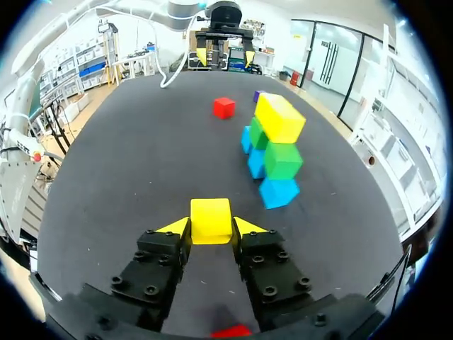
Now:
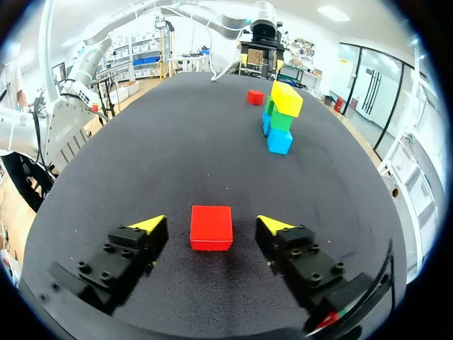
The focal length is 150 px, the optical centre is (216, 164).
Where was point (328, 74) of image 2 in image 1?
[280, 51]
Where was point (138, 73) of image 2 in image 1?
[86, 84]
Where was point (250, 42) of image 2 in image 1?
[207, 31]
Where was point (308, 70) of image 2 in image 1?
[260, 49]
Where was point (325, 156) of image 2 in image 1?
[325, 180]
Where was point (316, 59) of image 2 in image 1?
[267, 37]
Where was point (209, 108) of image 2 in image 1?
[167, 142]
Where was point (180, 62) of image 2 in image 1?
[127, 64]
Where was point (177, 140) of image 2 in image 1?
[140, 227]
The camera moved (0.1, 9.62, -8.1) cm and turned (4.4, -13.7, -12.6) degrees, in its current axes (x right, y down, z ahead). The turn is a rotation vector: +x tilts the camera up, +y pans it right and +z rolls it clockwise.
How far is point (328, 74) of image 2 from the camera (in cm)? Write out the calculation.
Match in image 1: (280, 51)
Lens distortion: too large to triangulate
Depth ≈ 314.4 cm
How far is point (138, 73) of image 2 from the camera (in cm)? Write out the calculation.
Match in image 1: (86, 84)
Lens distortion: too large to triangulate
Depth ≈ 362.7 cm
